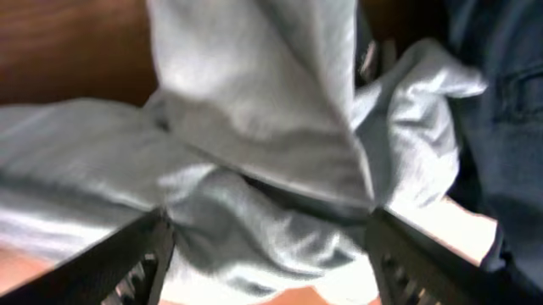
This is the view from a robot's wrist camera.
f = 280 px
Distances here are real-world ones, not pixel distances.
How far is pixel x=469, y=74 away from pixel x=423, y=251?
6 cm.
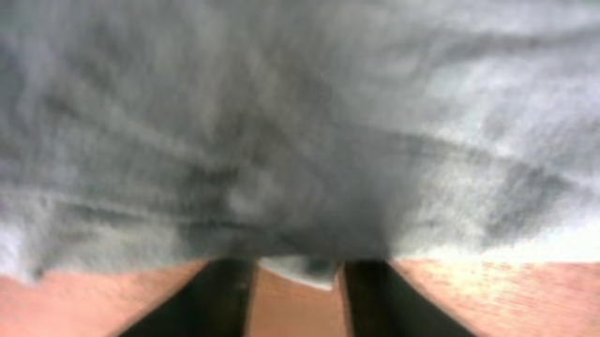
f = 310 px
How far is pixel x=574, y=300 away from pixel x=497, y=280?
3 cm.
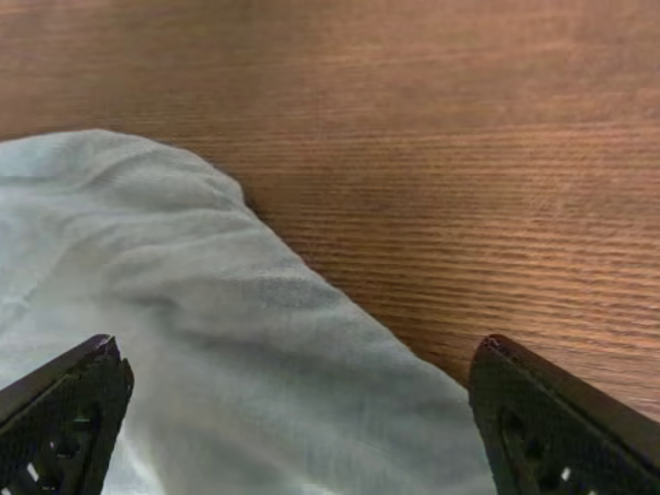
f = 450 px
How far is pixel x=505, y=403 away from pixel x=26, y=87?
22 cm.
